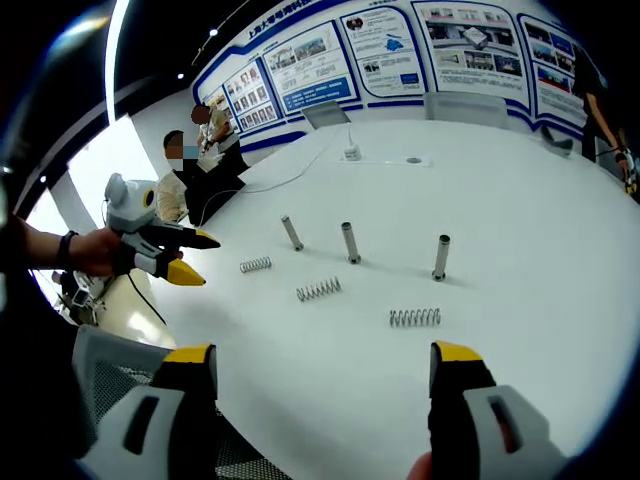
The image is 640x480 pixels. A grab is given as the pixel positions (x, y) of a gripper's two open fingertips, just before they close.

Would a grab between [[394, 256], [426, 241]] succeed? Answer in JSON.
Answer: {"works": false, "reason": "misses"}

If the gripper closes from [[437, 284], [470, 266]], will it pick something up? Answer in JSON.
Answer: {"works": false, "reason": "misses"}

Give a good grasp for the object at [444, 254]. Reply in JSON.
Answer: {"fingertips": [[424, 255], [459, 264]]}

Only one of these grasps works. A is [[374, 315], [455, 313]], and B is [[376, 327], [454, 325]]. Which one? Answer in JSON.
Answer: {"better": "A", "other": "slips"}

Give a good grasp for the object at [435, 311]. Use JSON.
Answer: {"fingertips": [[376, 319], [453, 314]]}

